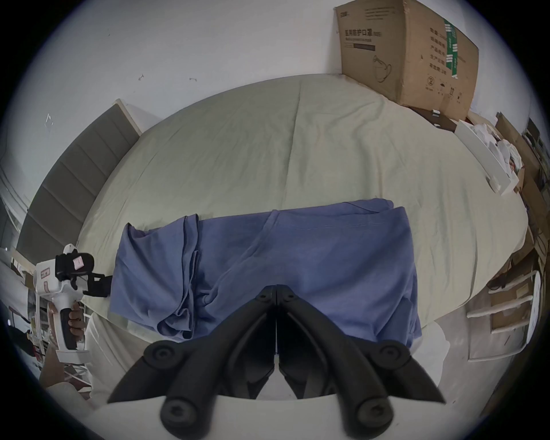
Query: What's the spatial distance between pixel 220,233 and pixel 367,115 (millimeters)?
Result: 460 mm
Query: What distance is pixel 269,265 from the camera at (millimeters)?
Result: 166 mm
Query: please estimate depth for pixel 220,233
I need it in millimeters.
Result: 207 mm
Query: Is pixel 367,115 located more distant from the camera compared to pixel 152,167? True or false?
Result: false
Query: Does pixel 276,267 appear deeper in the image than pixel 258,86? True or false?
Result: false
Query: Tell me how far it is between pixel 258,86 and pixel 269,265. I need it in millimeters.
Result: 899 mm
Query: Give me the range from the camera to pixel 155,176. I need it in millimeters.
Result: 366 mm
